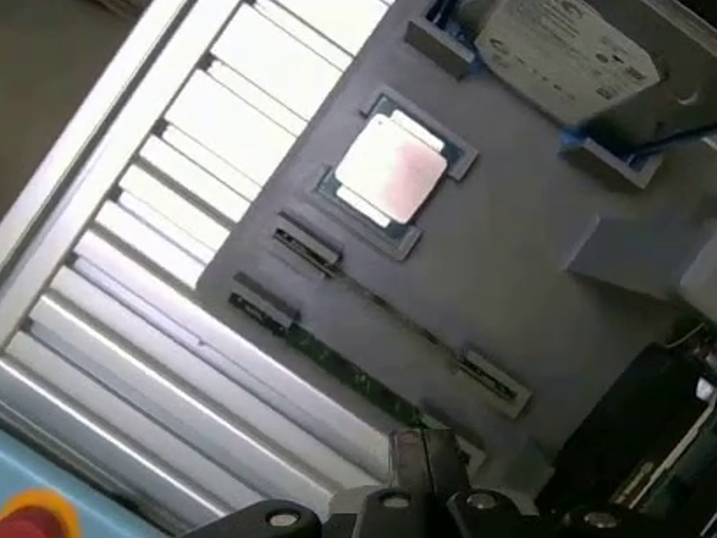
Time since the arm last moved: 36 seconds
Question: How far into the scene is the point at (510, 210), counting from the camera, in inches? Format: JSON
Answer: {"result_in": 13.2}

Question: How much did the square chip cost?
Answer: I can't tell the chip's price from the photo.

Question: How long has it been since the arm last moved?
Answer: It has been 36 seconds since the arm last moved.

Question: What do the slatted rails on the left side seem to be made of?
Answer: Metal, probably aluminium

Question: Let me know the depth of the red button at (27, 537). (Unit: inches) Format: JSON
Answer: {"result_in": 11.7}

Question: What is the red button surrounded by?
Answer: A yellow-orange ring

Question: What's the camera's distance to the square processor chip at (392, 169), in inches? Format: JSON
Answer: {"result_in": 12.6}

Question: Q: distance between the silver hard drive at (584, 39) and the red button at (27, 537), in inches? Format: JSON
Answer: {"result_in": 11.7}

